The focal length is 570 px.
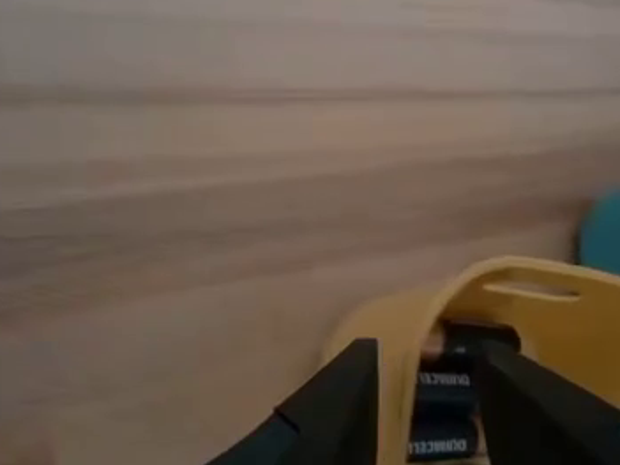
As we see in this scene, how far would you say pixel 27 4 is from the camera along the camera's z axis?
0.145 m

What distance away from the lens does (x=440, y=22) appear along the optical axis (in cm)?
20.0

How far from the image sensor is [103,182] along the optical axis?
14.7cm

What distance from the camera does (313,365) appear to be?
16.4cm

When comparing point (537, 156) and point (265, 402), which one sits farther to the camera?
point (537, 156)

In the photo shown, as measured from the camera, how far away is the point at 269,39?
17.1 centimetres

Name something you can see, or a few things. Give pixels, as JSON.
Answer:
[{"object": "dark batteries", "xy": [444, 449]}]

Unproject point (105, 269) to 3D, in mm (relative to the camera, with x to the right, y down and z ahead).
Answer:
(-49, 9, 144)

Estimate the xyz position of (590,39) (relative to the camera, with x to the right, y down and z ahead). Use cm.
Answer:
(11.9, -8.2, 23.5)

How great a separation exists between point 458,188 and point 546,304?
2.09 inches

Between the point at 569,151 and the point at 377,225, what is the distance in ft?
0.321

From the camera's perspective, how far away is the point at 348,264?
173 millimetres

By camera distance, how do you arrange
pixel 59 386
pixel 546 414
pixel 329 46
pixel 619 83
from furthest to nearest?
pixel 619 83, pixel 329 46, pixel 59 386, pixel 546 414

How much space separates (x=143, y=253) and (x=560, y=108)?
16.9cm

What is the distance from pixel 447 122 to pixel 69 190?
12.0 cm

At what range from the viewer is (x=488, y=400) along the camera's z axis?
0.093 m

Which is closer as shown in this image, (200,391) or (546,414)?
(546,414)

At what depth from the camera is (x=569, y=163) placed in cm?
22.0
